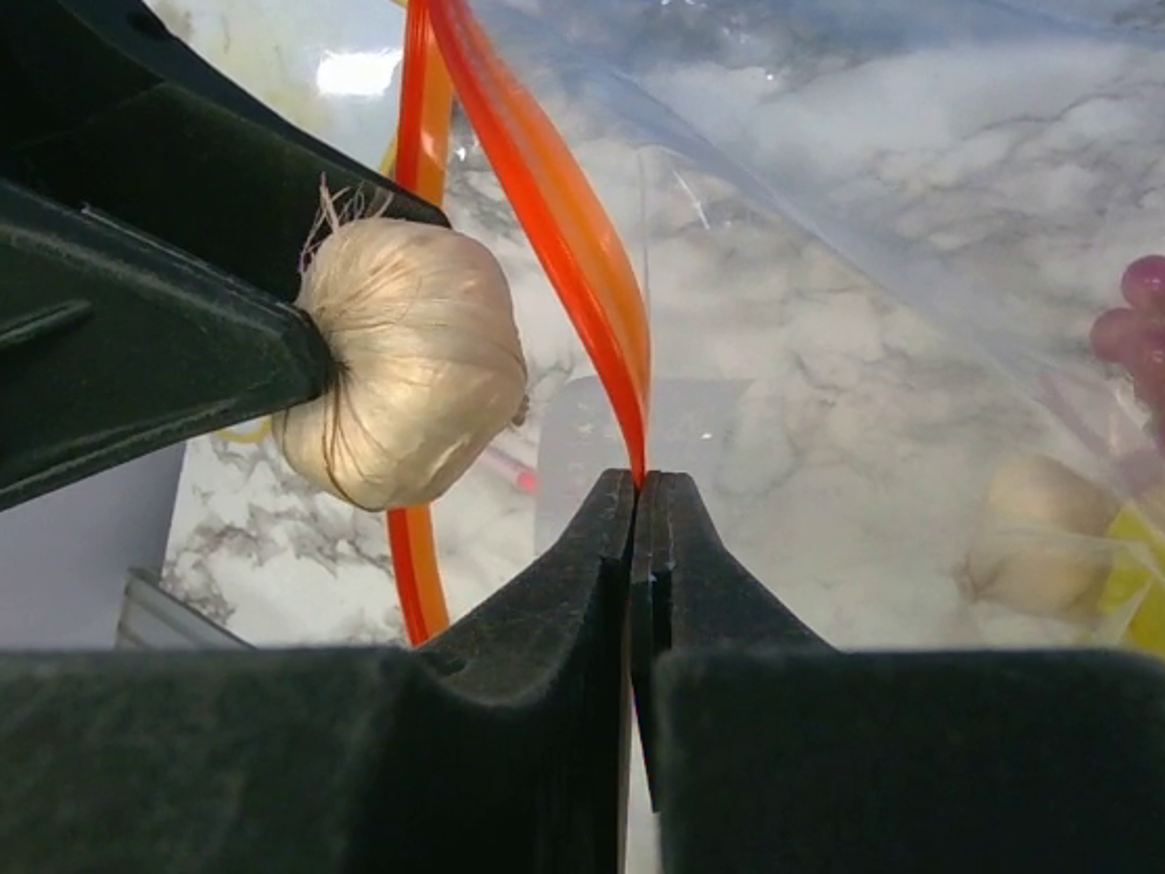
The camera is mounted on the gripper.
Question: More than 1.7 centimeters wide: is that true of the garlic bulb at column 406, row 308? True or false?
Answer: true

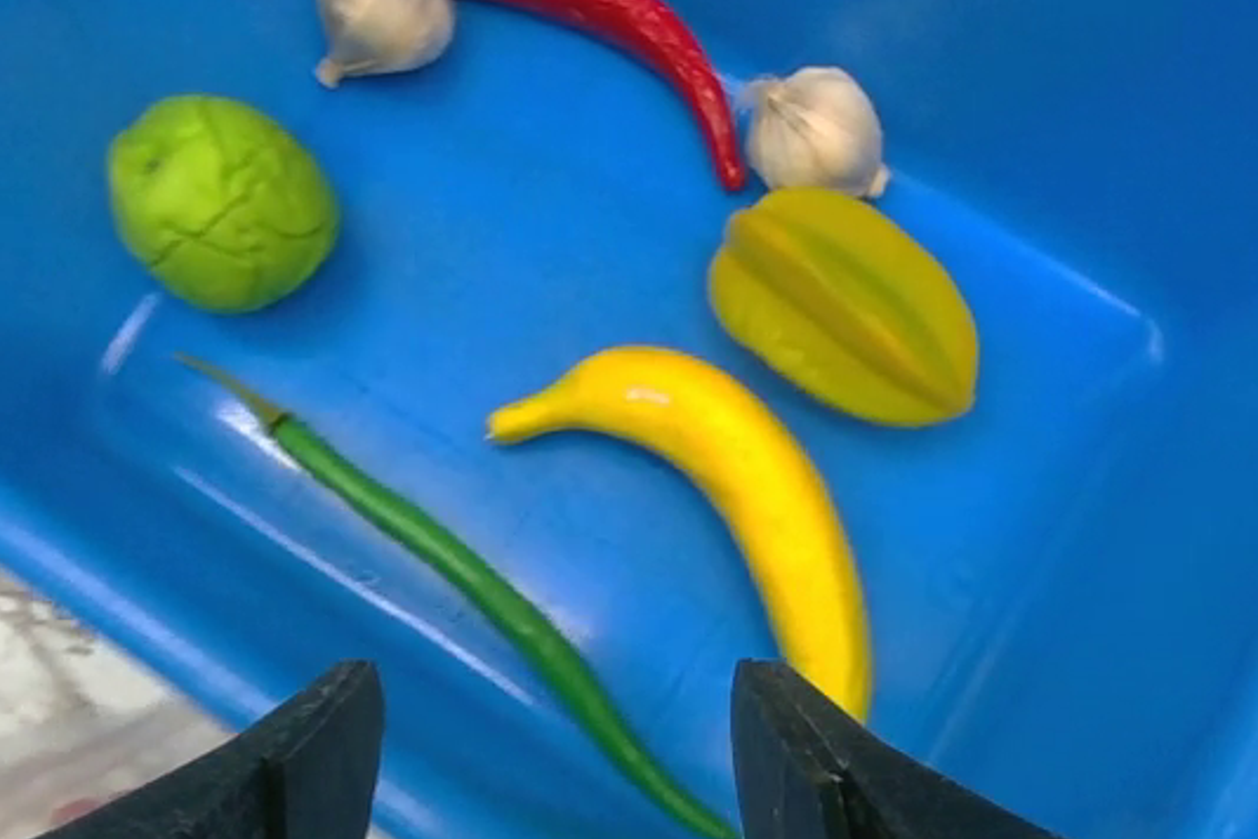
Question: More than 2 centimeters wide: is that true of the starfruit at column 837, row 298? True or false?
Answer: true

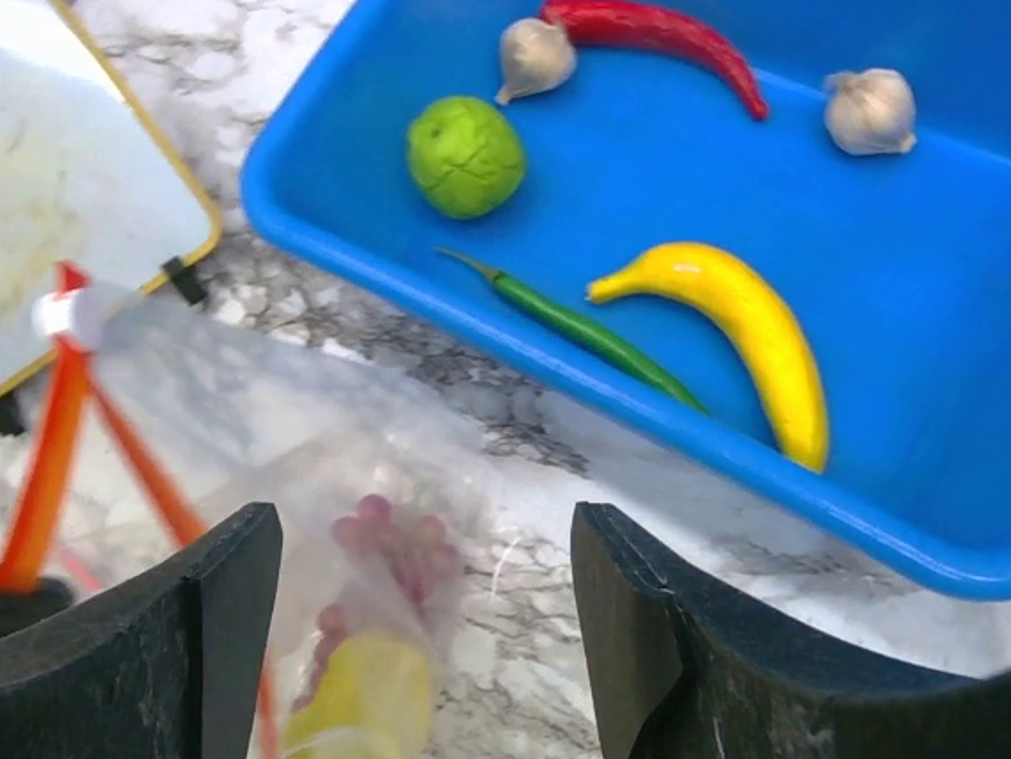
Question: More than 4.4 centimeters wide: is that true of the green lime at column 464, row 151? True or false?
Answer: true

